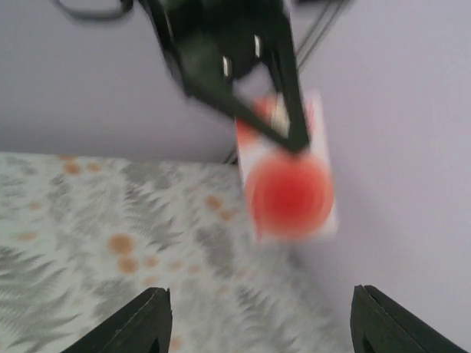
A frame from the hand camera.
Operator: Distance of the card near column 288, row 189 from the lens?
[A] 0.40 m
[B] 0.09 m
[C] 0.19 m
[D] 0.05 m
Robot: [C]
Operator: left or right of the jaws: the card near column 288, row 189
[A] right
[B] left
Robot: [A]
